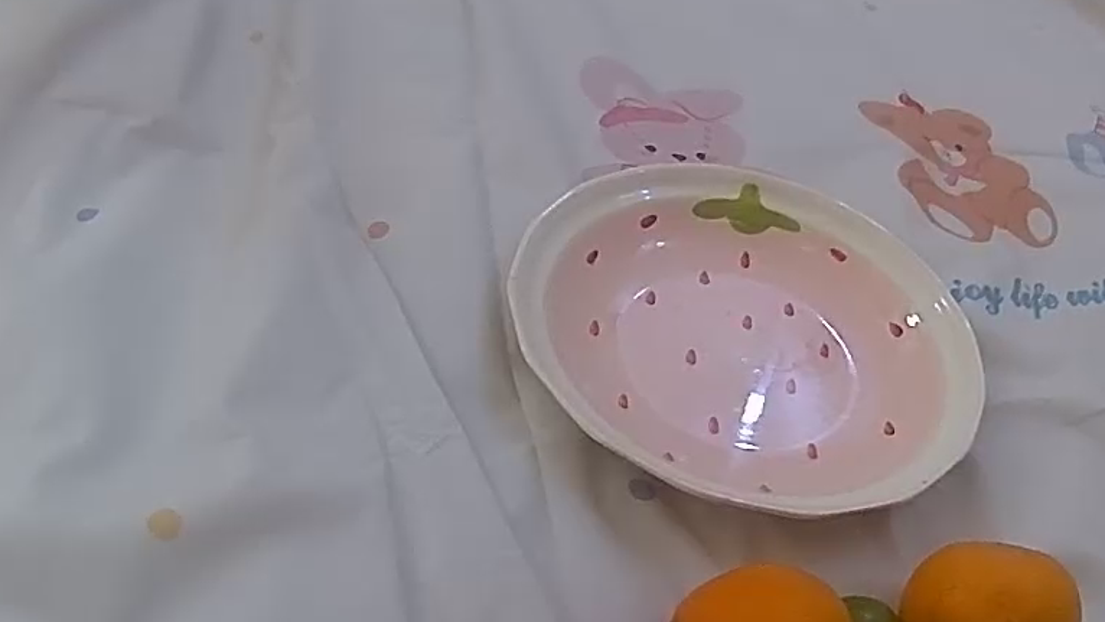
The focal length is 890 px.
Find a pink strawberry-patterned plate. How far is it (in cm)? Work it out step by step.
Pixel: (944, 354)
Edges: (518, 249), (976, 433)
Size in the image = √((976 − 518)² + (433 − 249)²) = 494 px
Real size ≈ 20.1 cm
Depth = focal length × real size / size in the image = 890 × 20.1 / 494 = 36.2 cm
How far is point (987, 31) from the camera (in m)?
0.603
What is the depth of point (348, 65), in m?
0.453
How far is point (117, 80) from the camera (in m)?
0.395
